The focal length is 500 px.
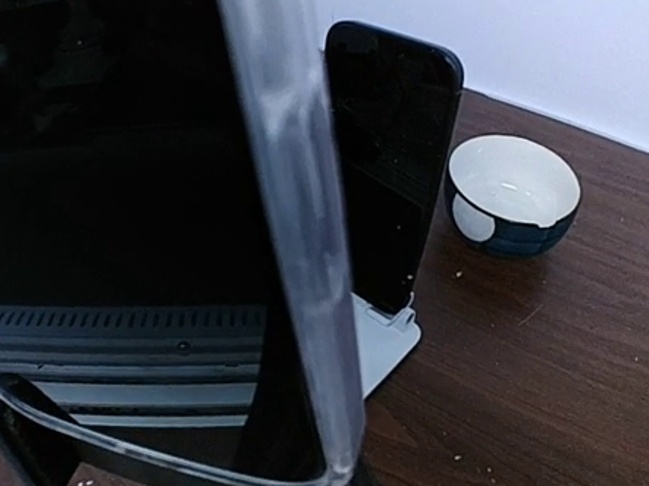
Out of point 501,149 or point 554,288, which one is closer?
point 554,288

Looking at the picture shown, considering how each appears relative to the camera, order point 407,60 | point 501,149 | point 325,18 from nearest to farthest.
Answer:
1. point 407,60
2. point 501,149
3. point 325,18

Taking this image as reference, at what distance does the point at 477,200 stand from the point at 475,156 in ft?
0.124

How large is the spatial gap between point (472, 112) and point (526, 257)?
0.750 ft

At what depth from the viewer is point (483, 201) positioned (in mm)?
419

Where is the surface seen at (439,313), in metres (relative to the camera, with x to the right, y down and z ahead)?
(0.086, 0.053, 0.364)

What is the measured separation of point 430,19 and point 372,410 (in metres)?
0.494

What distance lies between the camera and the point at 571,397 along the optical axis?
1.009ft

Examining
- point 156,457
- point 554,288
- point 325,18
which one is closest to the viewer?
point 156,457

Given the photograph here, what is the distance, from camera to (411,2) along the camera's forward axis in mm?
587

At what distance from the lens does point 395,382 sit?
0.326 meters

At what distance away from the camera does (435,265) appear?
1.300 feet

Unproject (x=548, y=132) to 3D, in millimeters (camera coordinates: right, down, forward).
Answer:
(260, -122, 527)

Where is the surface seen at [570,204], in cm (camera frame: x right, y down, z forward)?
(19.1, -2.6, 35.5)

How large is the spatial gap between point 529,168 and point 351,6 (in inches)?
14.87

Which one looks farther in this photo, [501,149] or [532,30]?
[532,30]

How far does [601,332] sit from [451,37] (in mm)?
418

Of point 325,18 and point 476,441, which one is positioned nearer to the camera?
point 476,441

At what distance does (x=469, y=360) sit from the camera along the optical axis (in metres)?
0.334

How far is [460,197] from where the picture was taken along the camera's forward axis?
36.1 cm

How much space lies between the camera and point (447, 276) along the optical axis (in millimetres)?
387

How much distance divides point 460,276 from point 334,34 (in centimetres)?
23.4

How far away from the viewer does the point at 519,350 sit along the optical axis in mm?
337
